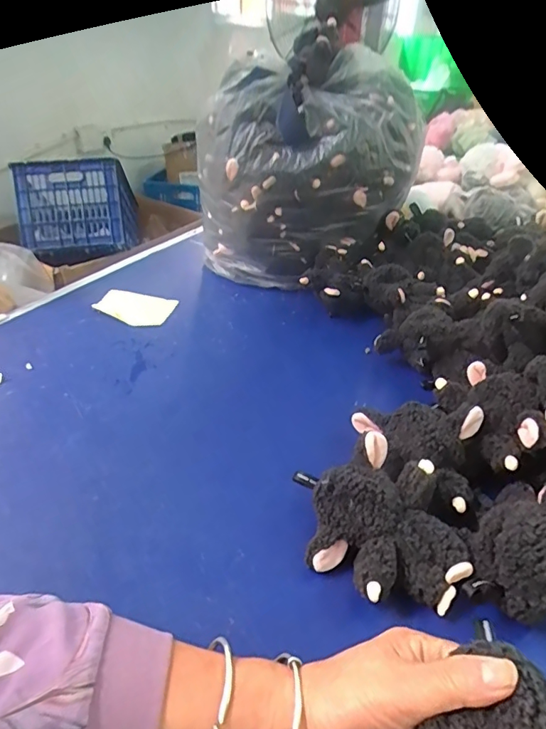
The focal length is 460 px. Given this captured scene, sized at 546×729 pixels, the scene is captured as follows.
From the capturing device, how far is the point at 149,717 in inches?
10.10

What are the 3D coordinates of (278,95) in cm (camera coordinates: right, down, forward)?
(0.8, -40.7, 70.3)

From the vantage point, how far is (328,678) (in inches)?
10.45

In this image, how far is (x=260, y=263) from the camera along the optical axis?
0.80m

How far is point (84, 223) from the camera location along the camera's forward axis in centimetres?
156.8

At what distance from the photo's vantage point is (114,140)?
2.05m

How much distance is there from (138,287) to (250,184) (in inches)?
9.70

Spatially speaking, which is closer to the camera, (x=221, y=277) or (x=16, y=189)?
(x=221, y=277)

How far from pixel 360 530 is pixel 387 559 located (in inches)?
1.30

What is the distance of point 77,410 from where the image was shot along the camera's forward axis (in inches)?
21.76

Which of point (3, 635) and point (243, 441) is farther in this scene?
point (243, 441)

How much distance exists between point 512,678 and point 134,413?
44.1 centimetres

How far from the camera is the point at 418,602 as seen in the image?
363mm

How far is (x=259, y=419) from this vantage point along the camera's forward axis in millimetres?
545

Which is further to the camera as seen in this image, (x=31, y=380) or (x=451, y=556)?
(x=31, y=380)

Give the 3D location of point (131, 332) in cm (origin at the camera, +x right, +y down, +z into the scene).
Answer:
(-20.7, -4.7, 68.0)

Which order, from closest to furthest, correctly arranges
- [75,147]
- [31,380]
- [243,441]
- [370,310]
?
1. [243,441]
2. [31,380]
3. [370,310]
4. [75,147]

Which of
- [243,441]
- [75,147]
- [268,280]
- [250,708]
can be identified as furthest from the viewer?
[75,147]

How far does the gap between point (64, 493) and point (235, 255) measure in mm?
496

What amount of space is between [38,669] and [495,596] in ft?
1.02

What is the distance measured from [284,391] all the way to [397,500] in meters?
0.24

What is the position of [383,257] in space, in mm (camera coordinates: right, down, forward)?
(190, -184, 797)

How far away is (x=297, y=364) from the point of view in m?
0.64
